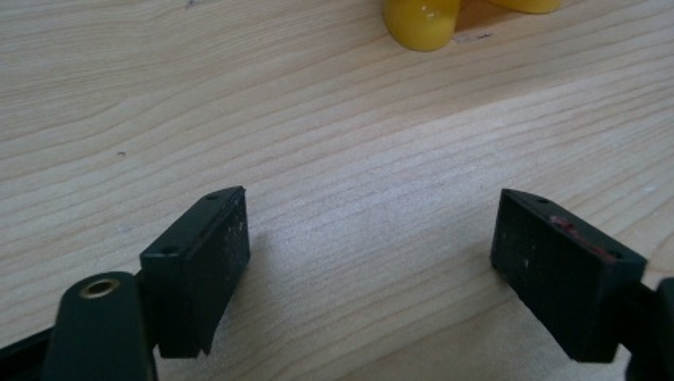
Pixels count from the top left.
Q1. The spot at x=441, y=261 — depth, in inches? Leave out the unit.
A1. 4.1

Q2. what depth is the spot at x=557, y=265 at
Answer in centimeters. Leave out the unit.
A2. 6.9

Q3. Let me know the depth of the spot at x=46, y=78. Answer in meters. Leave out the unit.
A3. 0.139

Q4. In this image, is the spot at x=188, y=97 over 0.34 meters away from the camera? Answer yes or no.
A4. No

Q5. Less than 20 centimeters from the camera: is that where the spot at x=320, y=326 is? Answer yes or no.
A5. Yes

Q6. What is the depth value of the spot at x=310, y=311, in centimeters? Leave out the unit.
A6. 9.6

